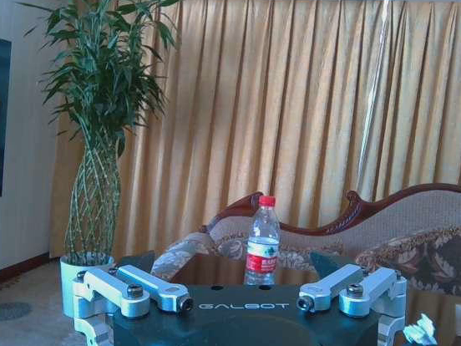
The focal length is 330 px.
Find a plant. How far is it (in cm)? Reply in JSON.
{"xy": [101, 73], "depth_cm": 192.7}
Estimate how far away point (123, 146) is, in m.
2.255
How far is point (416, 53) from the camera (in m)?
2.391
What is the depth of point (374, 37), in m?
2.408
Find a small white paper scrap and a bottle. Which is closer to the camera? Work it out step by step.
Small white paper scrap: at (420, 333), depth ≈ 54.5 cm
Bottle: at (264, 235), depth ≈ 64.6 cm
Depths: 54.5 < 64.6
Answer: small white paper scrap
